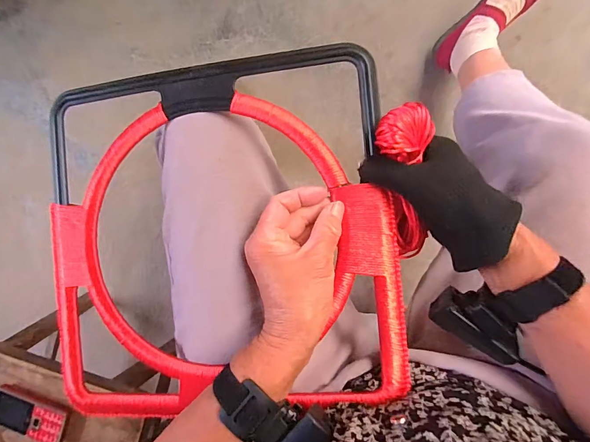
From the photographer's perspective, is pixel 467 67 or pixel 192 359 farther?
pixel 467 67

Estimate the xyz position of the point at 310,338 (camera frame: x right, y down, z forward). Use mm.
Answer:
(11, 90, 260)

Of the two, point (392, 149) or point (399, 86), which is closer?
point (392, 149)

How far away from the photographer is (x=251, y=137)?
13.22 inches

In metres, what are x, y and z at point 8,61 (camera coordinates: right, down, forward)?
(-0.840, -0.470, 0.898)

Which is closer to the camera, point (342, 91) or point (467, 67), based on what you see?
point (467, 67)

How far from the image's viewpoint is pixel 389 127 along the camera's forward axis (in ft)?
0.911

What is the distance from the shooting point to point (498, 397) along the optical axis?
0.300 metres

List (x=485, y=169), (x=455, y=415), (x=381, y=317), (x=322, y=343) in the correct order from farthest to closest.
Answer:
(x=485, y=169)
(x=322, y=343)
(x=381, y=317)
(x=455, y=415)

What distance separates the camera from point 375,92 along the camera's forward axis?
0.308m

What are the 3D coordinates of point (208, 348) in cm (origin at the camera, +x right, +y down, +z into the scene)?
(-8.5, 12.5, 32.0)

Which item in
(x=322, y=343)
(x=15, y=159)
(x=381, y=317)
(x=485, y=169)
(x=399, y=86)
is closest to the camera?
(x=381, y=317)

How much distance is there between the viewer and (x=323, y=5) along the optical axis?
2.747ft

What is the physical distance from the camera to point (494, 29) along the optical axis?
680 millimetres

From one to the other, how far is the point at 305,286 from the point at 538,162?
0.337 m

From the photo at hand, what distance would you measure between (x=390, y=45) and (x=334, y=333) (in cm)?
72.3

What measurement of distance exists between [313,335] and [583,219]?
33.1cm

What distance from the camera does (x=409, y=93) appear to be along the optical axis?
825mm

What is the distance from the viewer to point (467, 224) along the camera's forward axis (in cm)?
27.5

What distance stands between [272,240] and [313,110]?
652mm

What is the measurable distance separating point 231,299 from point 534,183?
36.1 centimetres

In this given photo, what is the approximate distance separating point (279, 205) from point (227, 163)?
6.7 cm

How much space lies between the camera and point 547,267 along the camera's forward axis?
0.894 ft
